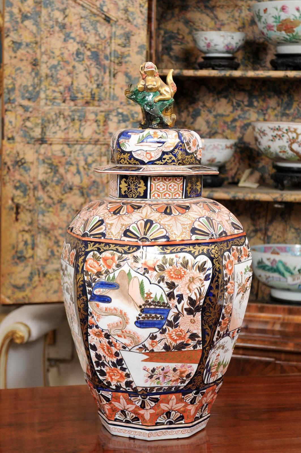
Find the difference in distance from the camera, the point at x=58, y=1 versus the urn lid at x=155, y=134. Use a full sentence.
Along the viewing axis, the point at x=58, y=1 lies beyond the urn lid at x=155, y=134 by 0.64 meters.
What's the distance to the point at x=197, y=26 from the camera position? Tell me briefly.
The point at x=197, y=26 sits 2.50 meters from the camera.
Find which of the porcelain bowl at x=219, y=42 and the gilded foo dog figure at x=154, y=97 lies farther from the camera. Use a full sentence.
Looking at the porcelain bowl at x=219, y=42 and the gilded foo dog figure at x=154, y=97, the one further back is the porcelain bowl.
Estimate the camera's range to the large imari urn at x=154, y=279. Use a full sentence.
In this image, the depth of the large imari urn at x=154, y=279 is roughly 1.38 meters.
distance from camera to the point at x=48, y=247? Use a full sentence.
The picture puts the point at x=48, y=247 at a depth of 2.20 meters.
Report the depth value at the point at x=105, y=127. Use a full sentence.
The distance between the lens and the point at x=105, y=127 is 2.18 meters.
